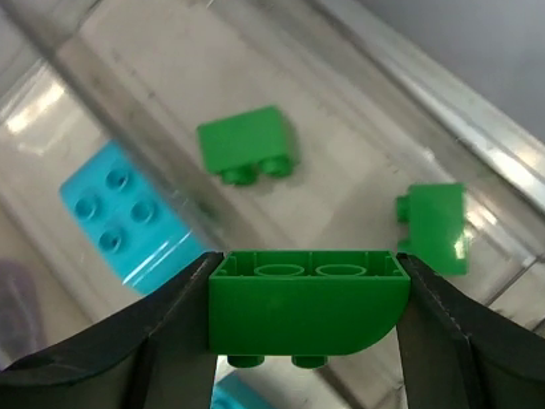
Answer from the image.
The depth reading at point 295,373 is 21.7 centimeters.
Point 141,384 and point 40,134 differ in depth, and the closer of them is point 141,384.
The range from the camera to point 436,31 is 20.1 centimeters.
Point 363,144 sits 21.8 centimeters from the camera.
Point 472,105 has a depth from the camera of 20.8 centimeters.
